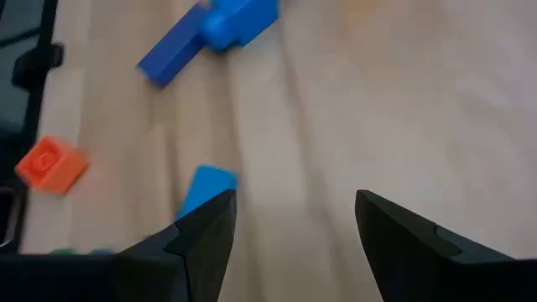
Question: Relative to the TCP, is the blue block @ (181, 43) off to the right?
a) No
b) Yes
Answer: a)

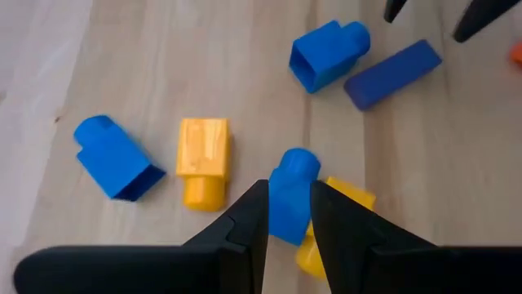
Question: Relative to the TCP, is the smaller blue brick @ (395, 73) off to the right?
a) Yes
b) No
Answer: a)

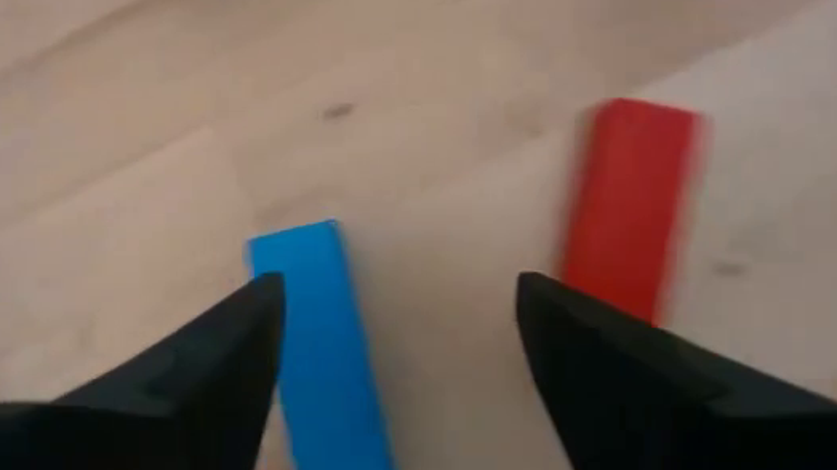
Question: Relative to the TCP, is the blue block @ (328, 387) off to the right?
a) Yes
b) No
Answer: b)

